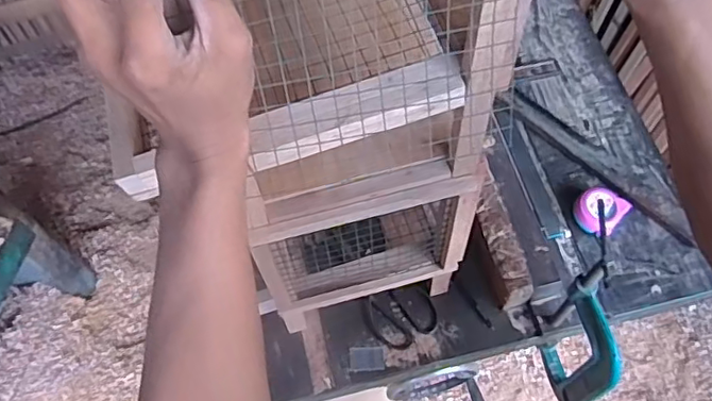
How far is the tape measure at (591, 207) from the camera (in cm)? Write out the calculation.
Edges: (614, 191), (582, 230)
Physical size ≈ 7.1 cm
Size in pixels = √((614 − 582)² + (230 − 191)²) = 50 px
Focal length ≈ 610 px
Depth = focal length × physical size ÷ size in pixels = 610 × 7.1 ÷ 50 = 86.6 cm
